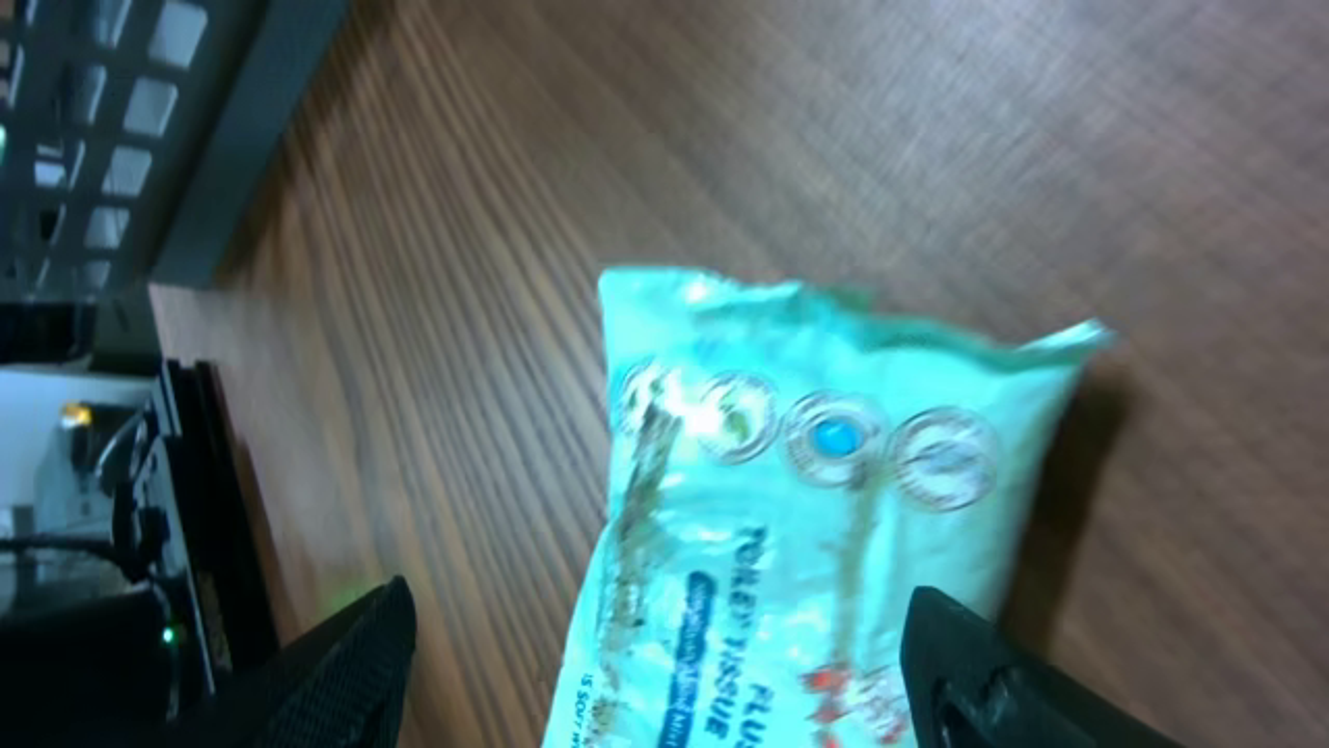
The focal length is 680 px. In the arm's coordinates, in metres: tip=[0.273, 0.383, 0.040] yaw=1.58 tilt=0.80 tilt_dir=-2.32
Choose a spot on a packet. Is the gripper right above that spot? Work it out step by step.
Packet: at (831, 520)
Where the gripper would land: (726, 594)
Error right in the image: about 0.017 m
Error up in the image: about 0.014 m
Image right, in the arm's axes = (cos(yaw), sin(yaw)) = (cos(1.58), sin(1.58)) = (-0.009, 1.000)
Image up, in the arm's axes = (-sin(yaw), cos(yaw)) = (-1.000, -0.009)
Move = error right * image right + error up * image up = 0.017 * (-0.009, 1.000) + 0.014 * (-1.000, -0.009) = (-0.014, 0.017) m
New position = tip + move = (0.273, 0.383) + (-0.014, 0.017) = (0.259, 0.400) m
Distance to move = sqrt((-0.014)^2 + 0.017^2) = 0.022 m
Lined up (within 0.02 m)? 0.022 >= 0.02, so no
